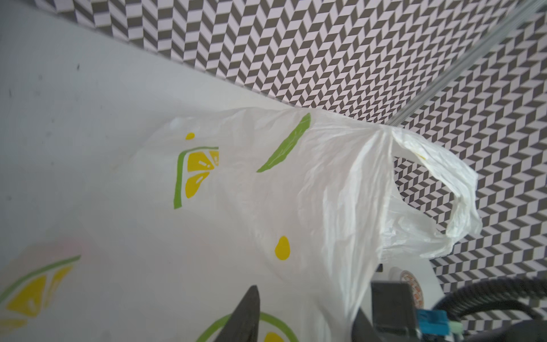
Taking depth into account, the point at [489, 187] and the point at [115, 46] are 39 in apart.
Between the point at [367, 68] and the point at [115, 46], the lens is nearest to the point at [115, 46].
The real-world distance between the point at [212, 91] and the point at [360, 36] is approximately 16 in.
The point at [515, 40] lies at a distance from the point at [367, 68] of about 15 in.
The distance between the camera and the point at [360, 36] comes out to 20 in.
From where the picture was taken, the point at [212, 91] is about 19 in away.
